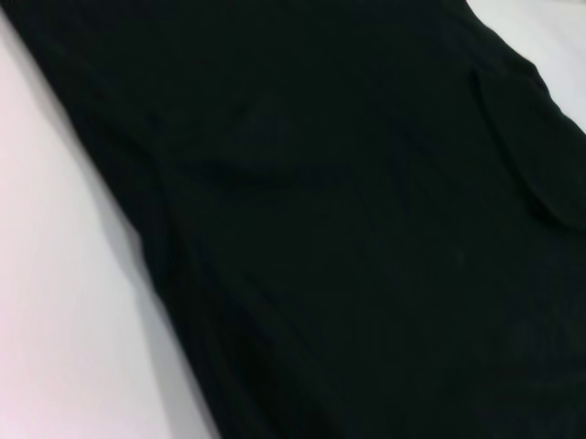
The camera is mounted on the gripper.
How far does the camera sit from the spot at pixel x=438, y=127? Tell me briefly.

42.6 cm.

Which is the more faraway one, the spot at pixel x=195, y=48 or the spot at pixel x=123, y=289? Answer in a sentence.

My answer is the spot at pixel x=195, y=48.

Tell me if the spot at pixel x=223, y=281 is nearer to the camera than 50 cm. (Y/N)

Y

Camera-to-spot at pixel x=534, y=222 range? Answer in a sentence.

It's about 40.9 cm away.

